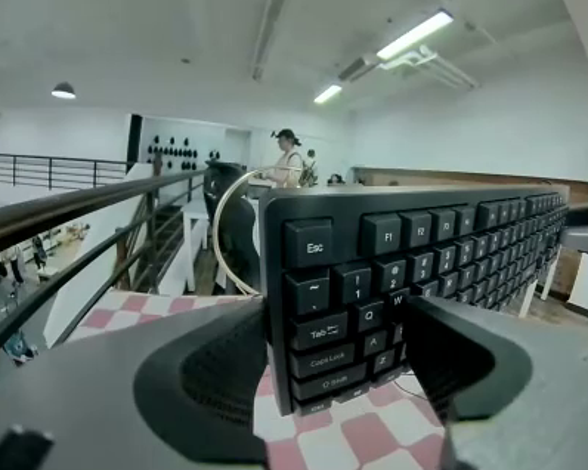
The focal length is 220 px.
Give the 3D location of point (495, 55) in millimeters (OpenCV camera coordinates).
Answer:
(2833, -2492, 1755)

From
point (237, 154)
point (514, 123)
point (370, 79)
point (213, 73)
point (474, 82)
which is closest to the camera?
point (514, 123)

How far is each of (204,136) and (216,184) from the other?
6.830m

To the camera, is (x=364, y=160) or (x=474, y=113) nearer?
(x=474, y=113)

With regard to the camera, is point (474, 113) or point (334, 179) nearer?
point (474, 113)

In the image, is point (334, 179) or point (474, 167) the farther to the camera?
point (334, 179)

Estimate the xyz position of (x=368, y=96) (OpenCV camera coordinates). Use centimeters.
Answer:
(178.6, -343.0, 470.7)

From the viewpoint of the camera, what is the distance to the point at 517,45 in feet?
4.506

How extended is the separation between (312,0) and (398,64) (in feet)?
5.032

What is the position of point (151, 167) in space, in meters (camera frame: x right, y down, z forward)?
(-3.736, -1.569, 5.365)

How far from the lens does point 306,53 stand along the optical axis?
359.3cm

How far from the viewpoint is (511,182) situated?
2.152m

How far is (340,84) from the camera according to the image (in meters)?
3.772

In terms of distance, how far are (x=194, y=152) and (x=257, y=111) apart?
2655 mm

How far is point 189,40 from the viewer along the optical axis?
3.577 metres

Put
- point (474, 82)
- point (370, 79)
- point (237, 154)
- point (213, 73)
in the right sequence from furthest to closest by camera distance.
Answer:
point (237, 154)
point (213, 73)
point (370, 79)
point (474, 82)

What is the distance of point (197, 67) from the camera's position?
4892 mm

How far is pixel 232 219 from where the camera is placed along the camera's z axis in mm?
1141

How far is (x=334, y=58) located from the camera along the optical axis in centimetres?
357.0

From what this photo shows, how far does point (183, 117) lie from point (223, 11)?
353.6 cm

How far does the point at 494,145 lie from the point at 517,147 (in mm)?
377

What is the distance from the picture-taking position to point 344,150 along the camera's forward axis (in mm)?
6186

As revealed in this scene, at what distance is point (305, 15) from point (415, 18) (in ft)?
5.466
